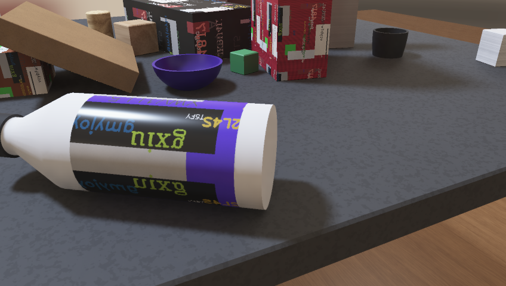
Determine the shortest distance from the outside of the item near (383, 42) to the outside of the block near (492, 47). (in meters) about 0.096 m
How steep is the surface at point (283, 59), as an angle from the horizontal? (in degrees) about 90 degrees
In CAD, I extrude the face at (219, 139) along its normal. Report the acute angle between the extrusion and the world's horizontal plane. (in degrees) about 41 degrees
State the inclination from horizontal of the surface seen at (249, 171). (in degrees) about 79 degrees
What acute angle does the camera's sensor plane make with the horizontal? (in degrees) about 64 degrees
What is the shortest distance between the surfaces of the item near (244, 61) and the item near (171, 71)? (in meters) about 0.035 m
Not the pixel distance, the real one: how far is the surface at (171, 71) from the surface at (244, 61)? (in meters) about 0.112 m
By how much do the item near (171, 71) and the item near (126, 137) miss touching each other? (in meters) about 0.148 m
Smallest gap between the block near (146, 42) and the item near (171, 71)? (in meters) about 0.139 m
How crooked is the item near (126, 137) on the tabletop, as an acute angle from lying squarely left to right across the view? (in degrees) about 11 degrees
